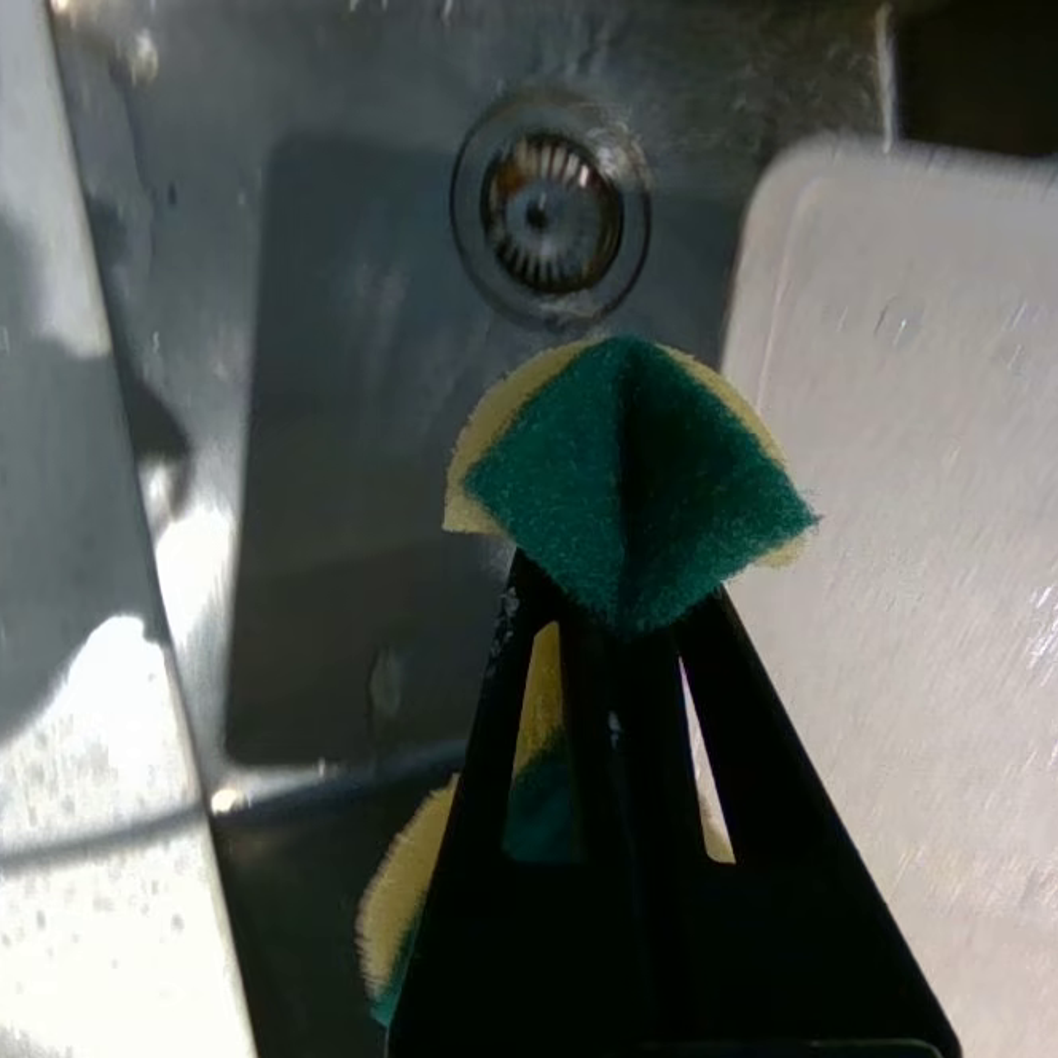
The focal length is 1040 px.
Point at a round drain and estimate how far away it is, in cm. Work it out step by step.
Position in the image: (548, 172)
Endpoints: (548, 93), (548, 324)
Span in pixels = 324 - 93 = 231 px
Actual span ≈ 12.0 cm
Distance from the camera = focal length * actual span / span in pixels = 1040 * 12.0 / 231 = 54.0 cm
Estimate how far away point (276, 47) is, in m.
0.48
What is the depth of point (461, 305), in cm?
53.8
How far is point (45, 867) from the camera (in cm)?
26.0
